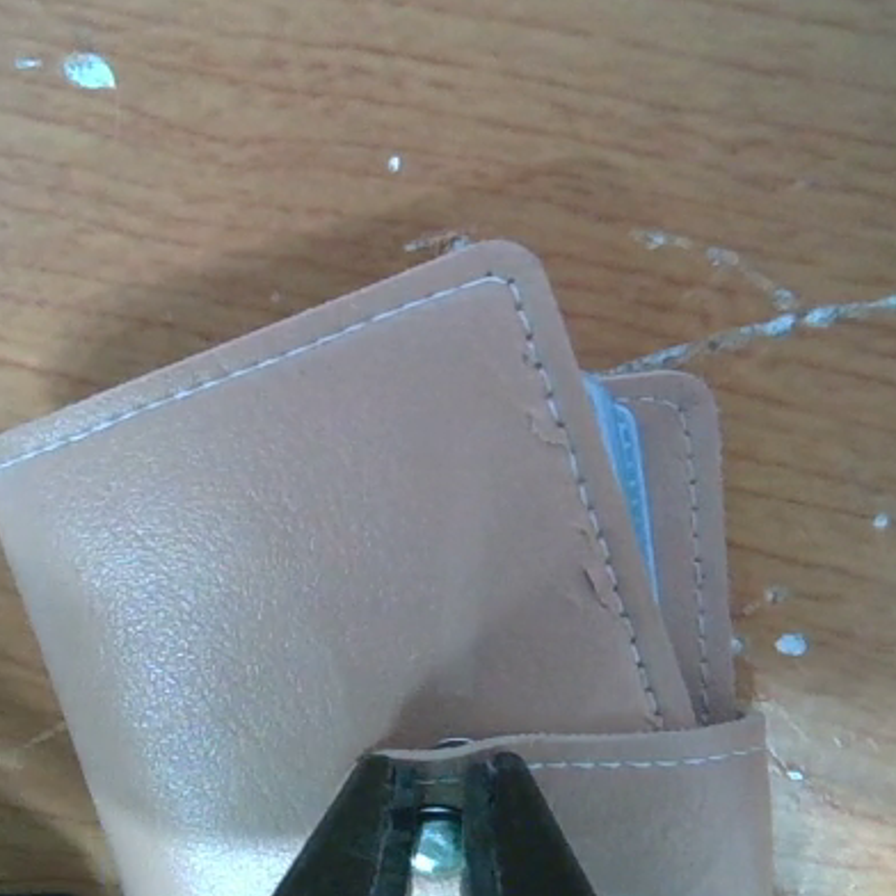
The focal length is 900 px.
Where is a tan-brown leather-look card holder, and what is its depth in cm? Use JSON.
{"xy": [334, 538], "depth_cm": 9.4}
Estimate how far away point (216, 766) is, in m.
0.103
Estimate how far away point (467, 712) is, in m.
0.095
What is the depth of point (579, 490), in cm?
8.8
